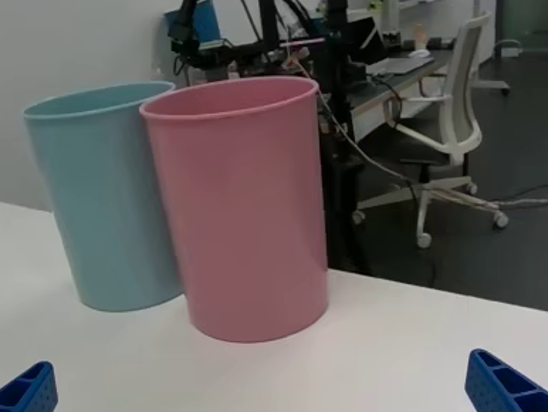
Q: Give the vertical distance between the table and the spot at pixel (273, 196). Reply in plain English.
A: Its height is 144mm.
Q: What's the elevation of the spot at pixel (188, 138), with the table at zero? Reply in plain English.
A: Its height is 203mm.
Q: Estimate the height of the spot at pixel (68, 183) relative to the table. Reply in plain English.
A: Its height is 151mm.
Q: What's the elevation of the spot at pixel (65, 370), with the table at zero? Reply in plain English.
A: Its height is 0mm.
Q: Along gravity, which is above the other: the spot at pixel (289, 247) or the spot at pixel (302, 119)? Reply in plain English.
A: It's the spot at pixel (302, 119).
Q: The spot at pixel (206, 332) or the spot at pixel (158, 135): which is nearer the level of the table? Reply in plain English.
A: The spot at pixel (206, 332) is lower.
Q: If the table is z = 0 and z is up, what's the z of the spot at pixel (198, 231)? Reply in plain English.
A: Its height is 117mm.
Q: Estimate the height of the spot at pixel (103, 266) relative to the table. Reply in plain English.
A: Its height is 56mm.
